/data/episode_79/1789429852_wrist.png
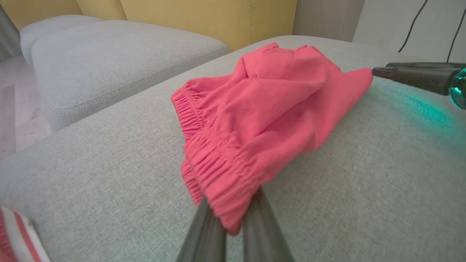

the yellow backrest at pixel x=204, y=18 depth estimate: 69 centimetres
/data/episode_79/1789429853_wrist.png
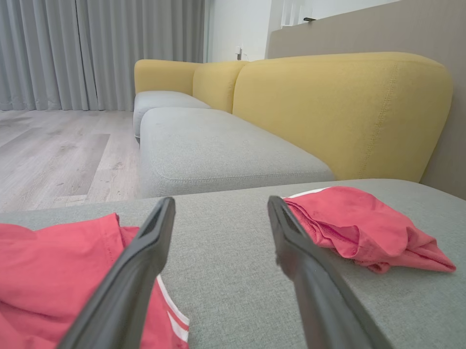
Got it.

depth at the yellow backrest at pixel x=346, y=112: 76 centimetres
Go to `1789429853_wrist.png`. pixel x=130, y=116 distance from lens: 286 centimetres
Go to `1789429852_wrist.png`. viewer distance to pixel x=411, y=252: 12 centimetres
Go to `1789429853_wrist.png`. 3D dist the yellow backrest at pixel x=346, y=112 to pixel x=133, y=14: 321 centimetres
